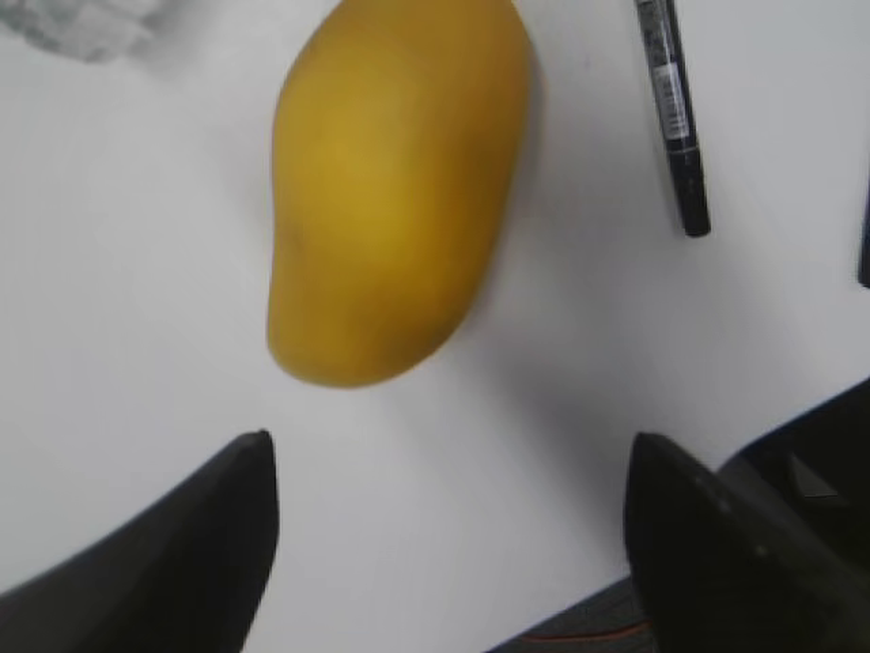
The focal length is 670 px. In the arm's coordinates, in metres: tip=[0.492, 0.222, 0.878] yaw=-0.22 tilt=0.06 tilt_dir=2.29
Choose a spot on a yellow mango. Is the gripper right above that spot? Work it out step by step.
Yellow mango: pixel (400, 119)
Going straight down, the gripper lands at: (462, 304)
Error right in the image ~ -0.014 m
Error up in the image ~ 0.062 m
Image right, in the arm's axes = (cos(yaw), sin(yaw)) = (cos(-0.22), sin(-0.22)) = (0.976, -0.218)
Image up, in the arm's axes = (-sin(yaw), cos(yaw)) = (0.218, 0.976)
Move = error right * image right + error up * image up = -0.014 * (0.976, -0.218) + 0.062 * (0.218, 0.976) = (0.000, 0.064) m
New position = tip + move = (0.492, 0.222) + (0.000, 0.064) = (0.492, 0.286) m
Length of the move = sqrt(0.000**2 + 0.064**2) = 0.064 m
Lined up (within 0.02 m)? 0.064 >= 0.02, so no
